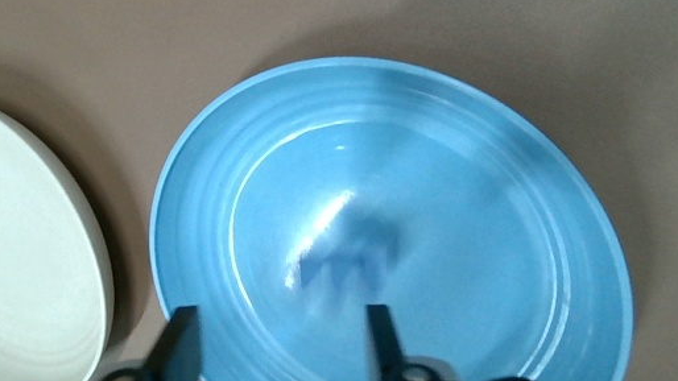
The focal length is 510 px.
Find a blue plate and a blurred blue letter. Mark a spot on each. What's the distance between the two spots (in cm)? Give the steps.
Blue plate: pixel (484, 218), depth ~ 20.6 cm
Blurred blue letter: pixel (347, 256), depth ~ 23.2 cm
Offset in the image plane ~ 5.8 cm
Depth offset = 23.2 - 20.6 = 2.6 cm
Straight-line distance = sqrt(offset in the image plane**2 + depth offset**2) = sqrt(5.8**2 + 2.6**2) = 6.4 cm
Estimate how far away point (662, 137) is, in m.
0.180
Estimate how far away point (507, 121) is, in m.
0.186
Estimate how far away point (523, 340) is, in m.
0.212
